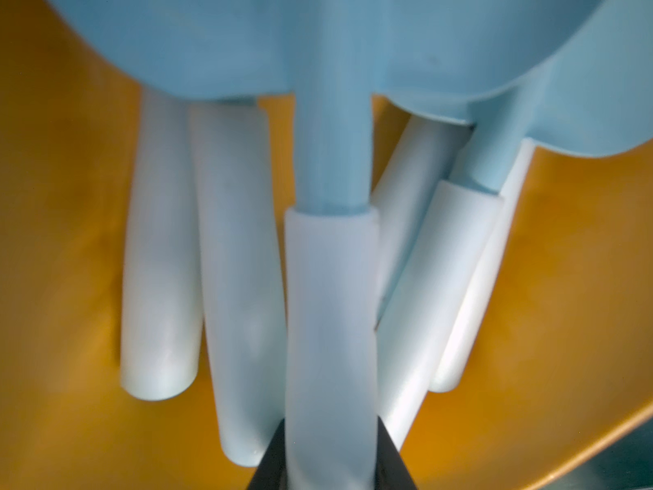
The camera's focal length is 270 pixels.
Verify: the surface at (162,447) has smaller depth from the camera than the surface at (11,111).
No.

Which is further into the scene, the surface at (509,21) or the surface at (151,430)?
The surface at (151,430).

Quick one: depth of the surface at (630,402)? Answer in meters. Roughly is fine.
0.07m.

